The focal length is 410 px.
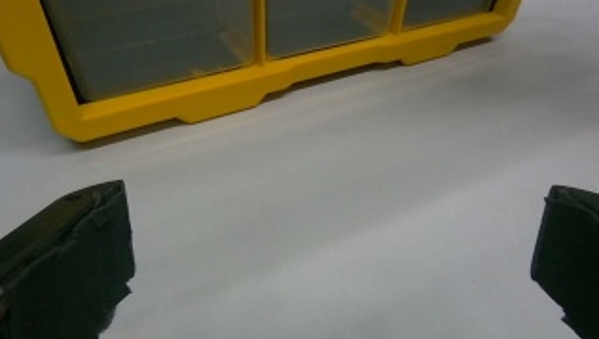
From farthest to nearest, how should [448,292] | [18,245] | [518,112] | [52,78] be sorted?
[518,112], [52,78], [448,292], [18,245]

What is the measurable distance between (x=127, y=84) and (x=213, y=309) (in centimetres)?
15.0

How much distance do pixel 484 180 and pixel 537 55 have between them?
7.99 inches

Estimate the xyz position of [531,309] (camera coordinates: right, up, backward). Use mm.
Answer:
(103, -62, -181)

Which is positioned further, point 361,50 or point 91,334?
point 361,50

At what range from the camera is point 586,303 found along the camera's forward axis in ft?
0.246

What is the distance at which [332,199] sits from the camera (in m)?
0.226

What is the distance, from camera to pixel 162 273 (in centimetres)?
18.4

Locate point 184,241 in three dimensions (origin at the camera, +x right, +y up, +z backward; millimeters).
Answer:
(-56, -35, -198)

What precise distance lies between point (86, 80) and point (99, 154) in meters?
0.043

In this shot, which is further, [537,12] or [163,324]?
[537,12]

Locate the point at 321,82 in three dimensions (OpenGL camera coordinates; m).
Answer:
(0.017, 0.067, -0.321)

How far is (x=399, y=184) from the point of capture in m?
0.238

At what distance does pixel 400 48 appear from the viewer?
1.093 ft

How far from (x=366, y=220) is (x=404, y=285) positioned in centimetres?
4.1

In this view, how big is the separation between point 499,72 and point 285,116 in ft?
0.638

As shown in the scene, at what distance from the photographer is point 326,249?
20.0 centimetres

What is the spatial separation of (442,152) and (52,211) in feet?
0.768

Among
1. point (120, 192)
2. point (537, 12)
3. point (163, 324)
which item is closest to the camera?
point (120, 192)

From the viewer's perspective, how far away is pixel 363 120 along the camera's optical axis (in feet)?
0.936

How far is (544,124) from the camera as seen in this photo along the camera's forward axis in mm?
295

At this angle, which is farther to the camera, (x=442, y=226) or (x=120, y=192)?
(x=442, y=226)

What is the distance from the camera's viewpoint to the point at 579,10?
47.4 centimetres
